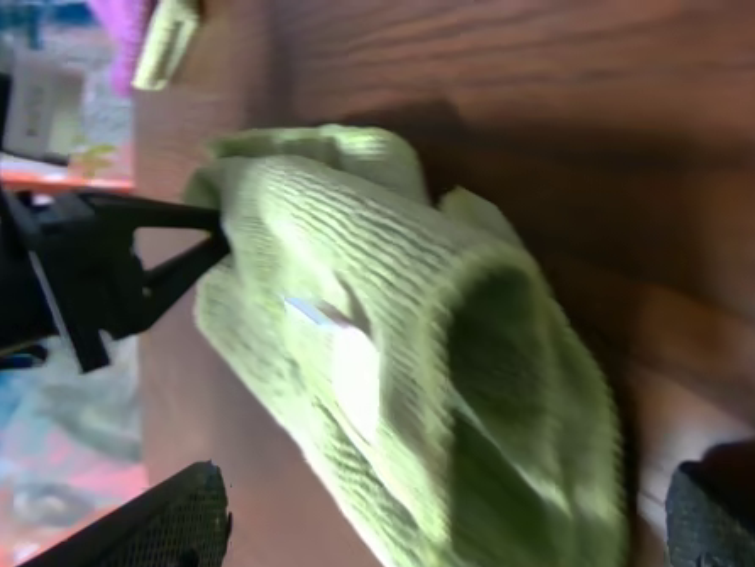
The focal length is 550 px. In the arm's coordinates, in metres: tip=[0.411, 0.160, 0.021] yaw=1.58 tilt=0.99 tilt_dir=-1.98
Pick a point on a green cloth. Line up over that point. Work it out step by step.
Green cloth: at (381, 319)
Spot straight below the gripper: (444, 502)
Error right in the picture ≈ -0.013 m
Error up in the picture ≈ 0.031 m
Picture right, in the arm's axes = (cos(yaw), sin(yaw)) = (cos(1.58), sin(1.58)) = (-0.009, 1.000)
Picture up, in the arm's axes = (-sin(yaw), cos(yaw)) = (-1.000, -0.009)
Move = error right × picture right + error up × picture up = -0.013 × (-0.009, 1.000) + 0.031 × (-1.000, -0.009) = (-0.031, -0.013) m
Target = tip + move = (0.411, 0.160) + (-0.031, -0.013) = (0.380, 0.147) m
Distance to move = √((-0.031)² + (-0.013)²) = 0.034 m
Lined up already (within 0.02 m)? 0.034 ≥ 0.02, so no
